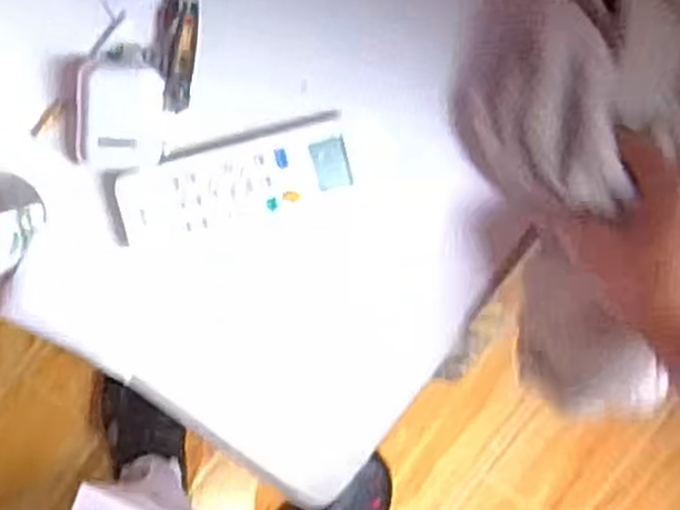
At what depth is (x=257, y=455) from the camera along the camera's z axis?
51.2cm

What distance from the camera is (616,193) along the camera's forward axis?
1.437ft

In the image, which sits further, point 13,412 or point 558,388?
point 13,412

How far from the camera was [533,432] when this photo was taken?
102.6cm

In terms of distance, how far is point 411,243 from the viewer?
500mm

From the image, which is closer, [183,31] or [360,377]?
[183,31]

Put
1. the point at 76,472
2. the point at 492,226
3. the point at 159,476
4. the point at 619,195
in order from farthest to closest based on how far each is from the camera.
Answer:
the point at 76,472
the point at 159,476
the point at 492,226
the point at 619,195

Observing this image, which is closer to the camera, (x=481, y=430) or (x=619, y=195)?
(x=619, y=195)

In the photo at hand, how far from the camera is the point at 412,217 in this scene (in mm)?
495

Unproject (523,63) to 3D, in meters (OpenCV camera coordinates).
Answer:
(0.092, -0.096, 0.454)

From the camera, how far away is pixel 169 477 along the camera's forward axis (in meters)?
0.92

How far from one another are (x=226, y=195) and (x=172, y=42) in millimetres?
87

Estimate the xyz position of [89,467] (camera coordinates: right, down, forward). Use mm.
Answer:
(-281, 238, 995)

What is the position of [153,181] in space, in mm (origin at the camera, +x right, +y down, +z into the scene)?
(-98, -38, 459)

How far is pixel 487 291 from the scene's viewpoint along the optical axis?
510 millimetres

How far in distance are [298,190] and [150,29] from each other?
0.390 ft

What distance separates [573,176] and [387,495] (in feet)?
2.11

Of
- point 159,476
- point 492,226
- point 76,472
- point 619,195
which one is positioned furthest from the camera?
point 76,472

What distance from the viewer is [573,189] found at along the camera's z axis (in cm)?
44.6

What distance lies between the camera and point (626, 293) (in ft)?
1.37

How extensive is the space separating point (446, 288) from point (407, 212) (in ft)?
0.16

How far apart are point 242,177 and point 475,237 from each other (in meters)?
0.13

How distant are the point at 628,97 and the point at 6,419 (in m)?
0.79
